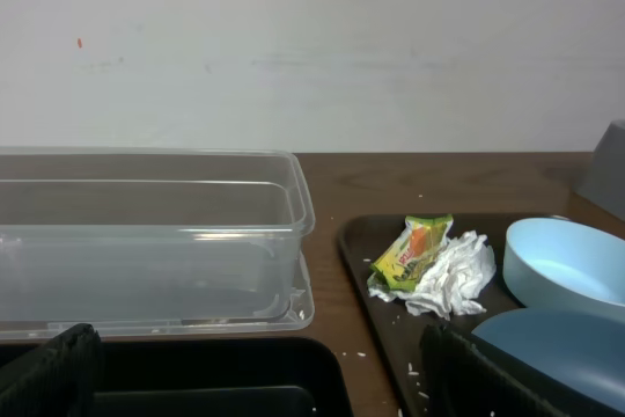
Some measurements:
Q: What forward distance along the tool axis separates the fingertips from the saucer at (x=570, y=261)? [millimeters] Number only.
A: 236
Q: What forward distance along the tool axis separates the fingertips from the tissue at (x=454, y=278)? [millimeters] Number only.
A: 195
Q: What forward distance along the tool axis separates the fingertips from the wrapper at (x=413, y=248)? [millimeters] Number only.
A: 237
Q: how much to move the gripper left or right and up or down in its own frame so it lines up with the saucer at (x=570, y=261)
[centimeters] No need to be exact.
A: right: 31, then down: 13
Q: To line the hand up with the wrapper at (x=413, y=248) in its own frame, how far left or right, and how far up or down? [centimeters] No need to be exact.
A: right: 15, then down: 12
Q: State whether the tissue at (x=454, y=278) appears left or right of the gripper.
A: right
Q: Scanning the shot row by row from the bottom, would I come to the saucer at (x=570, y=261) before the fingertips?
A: no
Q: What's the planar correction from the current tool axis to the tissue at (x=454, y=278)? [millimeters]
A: right: 170, then down: 125
